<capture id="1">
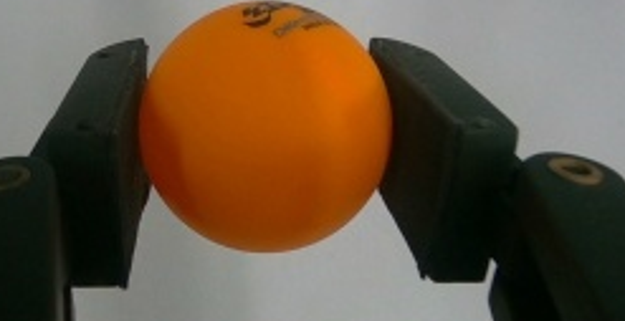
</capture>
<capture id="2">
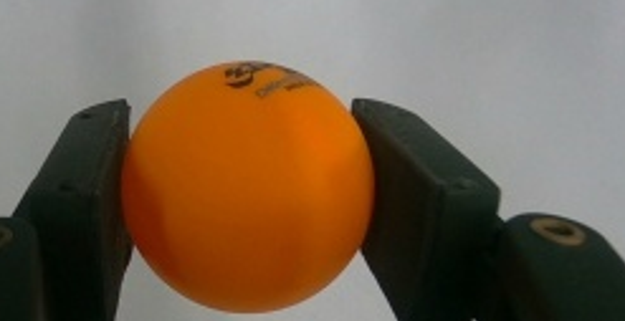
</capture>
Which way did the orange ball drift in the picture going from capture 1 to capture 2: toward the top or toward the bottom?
Toward the bottom

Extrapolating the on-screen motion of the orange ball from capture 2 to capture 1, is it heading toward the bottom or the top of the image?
The top

